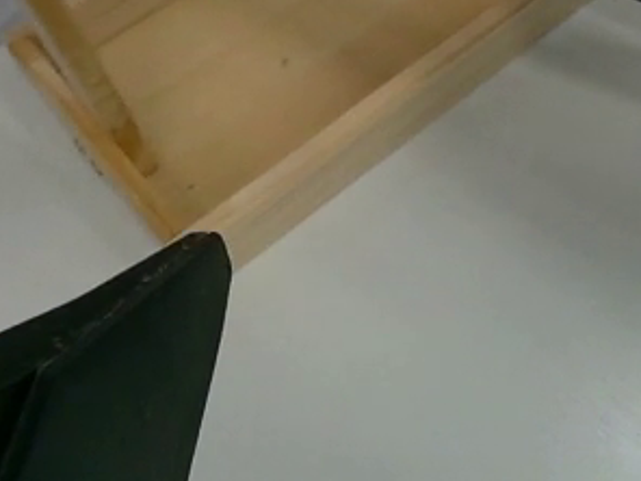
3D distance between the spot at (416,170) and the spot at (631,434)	8.4in
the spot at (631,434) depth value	18.2in
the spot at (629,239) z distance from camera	20.2in
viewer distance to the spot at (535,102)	22.5in
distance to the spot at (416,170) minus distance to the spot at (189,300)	16.8in
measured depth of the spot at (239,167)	22.7in
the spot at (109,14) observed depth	24.9in
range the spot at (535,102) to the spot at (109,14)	12.6in
